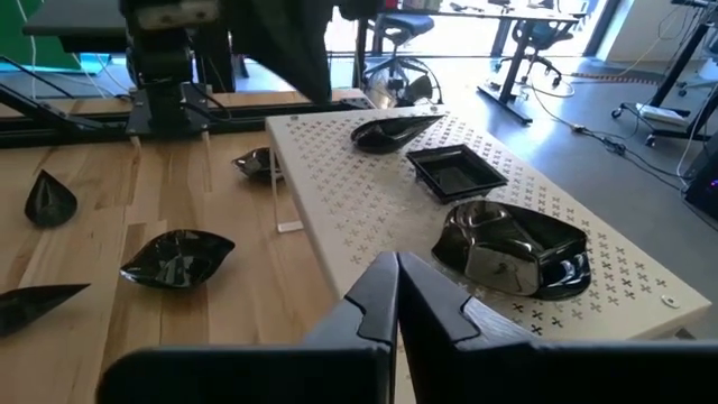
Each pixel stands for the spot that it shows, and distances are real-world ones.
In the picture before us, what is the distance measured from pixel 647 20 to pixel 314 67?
5.267 m

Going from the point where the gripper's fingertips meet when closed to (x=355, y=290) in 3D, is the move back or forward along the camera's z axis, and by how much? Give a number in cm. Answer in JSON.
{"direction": "back", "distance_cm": 3.2}

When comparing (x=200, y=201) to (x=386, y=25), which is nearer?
(x=200, y=201)

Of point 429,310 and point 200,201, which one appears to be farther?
point 200,201

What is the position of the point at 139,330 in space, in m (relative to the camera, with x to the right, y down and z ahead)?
(-0.214, 0.122, 0.341)

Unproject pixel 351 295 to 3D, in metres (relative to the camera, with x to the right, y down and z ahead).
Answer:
(-0.003, 0.019, 0.075)

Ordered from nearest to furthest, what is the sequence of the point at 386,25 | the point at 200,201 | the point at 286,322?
the point at 286,322
the point at 200,201
the point at 386,25

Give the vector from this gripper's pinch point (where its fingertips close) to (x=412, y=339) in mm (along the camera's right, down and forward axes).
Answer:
(0, 14, -24)

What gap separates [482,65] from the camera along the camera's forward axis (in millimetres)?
3756

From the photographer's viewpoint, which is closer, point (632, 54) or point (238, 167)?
point (238, 167)

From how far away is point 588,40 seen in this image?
4.214 metres

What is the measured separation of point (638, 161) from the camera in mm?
2624

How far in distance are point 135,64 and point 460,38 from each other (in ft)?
11.745

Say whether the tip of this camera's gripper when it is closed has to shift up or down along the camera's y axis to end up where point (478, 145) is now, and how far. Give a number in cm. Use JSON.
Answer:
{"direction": "up", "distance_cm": 7.7}

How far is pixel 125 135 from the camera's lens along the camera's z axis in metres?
0.589

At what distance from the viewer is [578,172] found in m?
2.406

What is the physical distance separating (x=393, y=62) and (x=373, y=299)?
10.925 ft

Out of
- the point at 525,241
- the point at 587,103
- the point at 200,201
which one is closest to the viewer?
the point at 525,241

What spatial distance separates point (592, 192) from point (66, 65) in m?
3.685

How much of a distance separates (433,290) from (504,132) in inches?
116.07

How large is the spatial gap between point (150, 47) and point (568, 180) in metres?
2.411

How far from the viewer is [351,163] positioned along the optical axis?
12.61 inches

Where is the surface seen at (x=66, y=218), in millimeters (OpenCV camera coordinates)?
(-365, 20, 438)

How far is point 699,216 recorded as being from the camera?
2127mm

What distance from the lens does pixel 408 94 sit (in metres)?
2.300

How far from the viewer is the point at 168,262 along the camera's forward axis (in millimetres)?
384

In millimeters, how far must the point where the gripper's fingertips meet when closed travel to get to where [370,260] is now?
125
